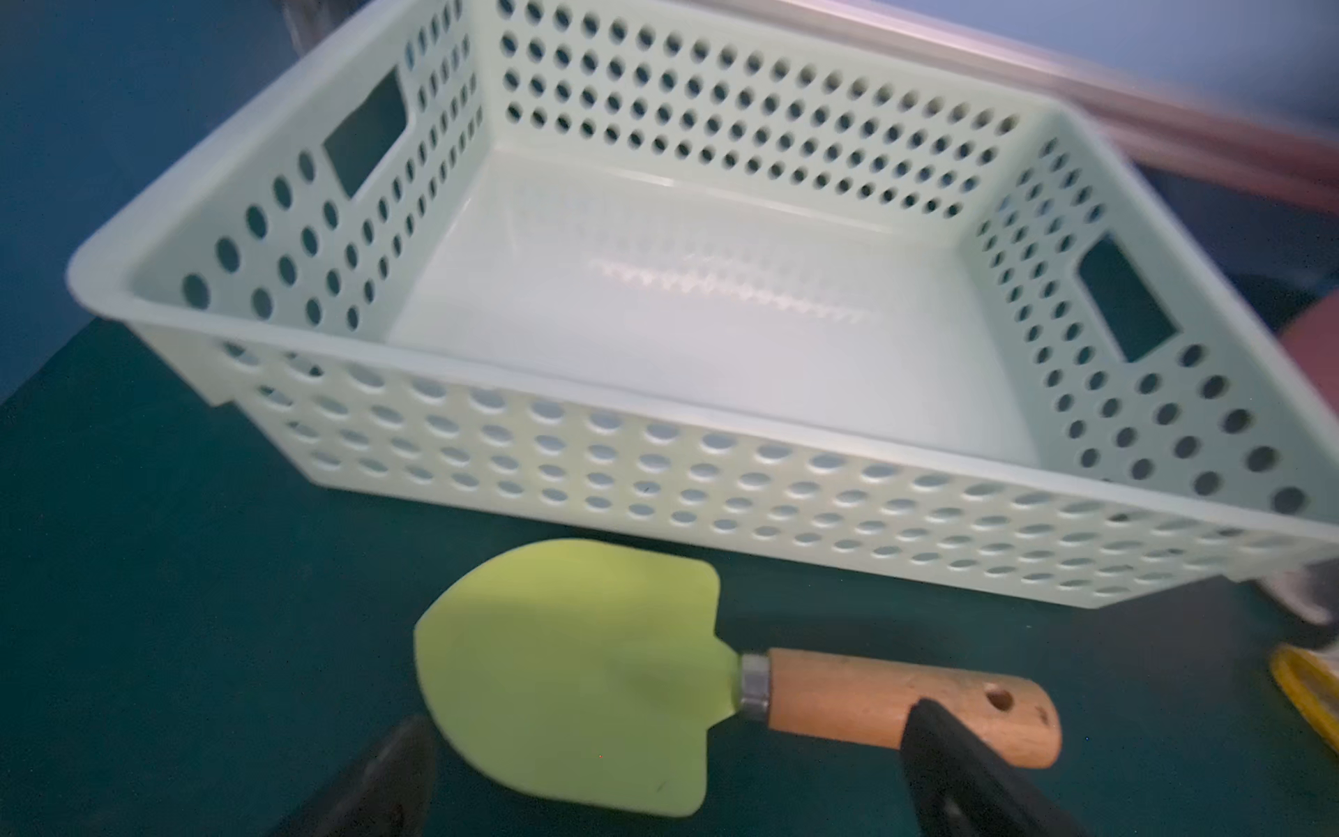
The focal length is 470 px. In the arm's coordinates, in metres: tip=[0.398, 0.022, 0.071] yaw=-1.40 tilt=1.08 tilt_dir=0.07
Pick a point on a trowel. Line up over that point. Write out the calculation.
Trowel: pixel (579, 674)
Spot straight below the gripper: (632, 733)
Gap right in the image ≈ -0.017 m
Gap up in the image ≈ 0.015 m
Image right, in the arm's axes = (cos(yaw), sin(yaw)) = (cos(-1.40), sin(-1.40)) = (0.170, -0.985)
Image up, in the arm's axes = (-sin(yaw), cos(yaw)) = (0.985, 0.170)
Move = gap right × image right + gap up × image up = -0.017 × (0.170, -0.985) + 0.015 × (0.985, 0.170) = (0.012, 0.019) m
New position = tip + move = (0.398, 0.022) + (0.012, 0.019) = (0.410, 0.041) m
Length of the move = √(0.012² + 0.019²) = 0.022 m
Already lined up (within 0.02 m)? 0.022 ≥ 0.02, so no
